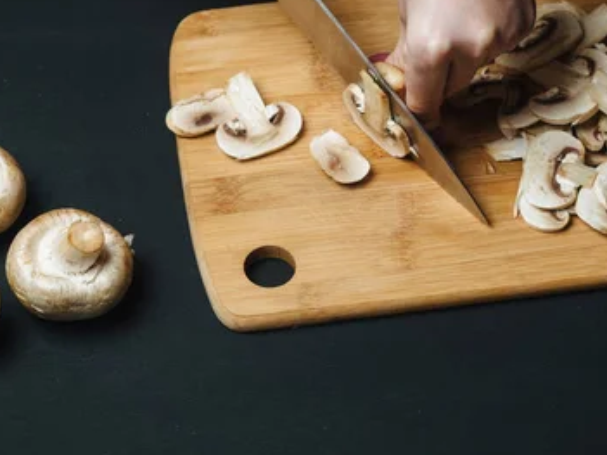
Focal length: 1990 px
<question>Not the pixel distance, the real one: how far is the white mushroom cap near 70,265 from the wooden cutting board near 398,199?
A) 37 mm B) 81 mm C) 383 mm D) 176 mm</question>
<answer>D) 176 mm</answer>
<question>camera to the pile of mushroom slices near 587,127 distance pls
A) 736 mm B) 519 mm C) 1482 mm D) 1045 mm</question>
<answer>D) 1045 mm</answer>
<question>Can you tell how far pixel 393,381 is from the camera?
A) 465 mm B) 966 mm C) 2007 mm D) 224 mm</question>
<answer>B) 966 mm</answer>
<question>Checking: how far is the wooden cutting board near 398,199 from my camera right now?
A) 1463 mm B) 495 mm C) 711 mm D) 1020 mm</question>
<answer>D) 1020 mm</answer>
